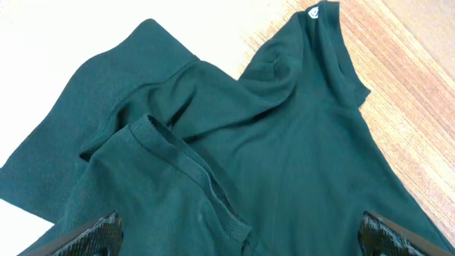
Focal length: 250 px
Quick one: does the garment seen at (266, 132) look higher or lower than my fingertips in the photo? higher
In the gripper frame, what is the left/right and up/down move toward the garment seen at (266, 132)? right by 2.7 centimeters / down by 4.1 centimeters
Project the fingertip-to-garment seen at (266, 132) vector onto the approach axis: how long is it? 17.2 centimeters
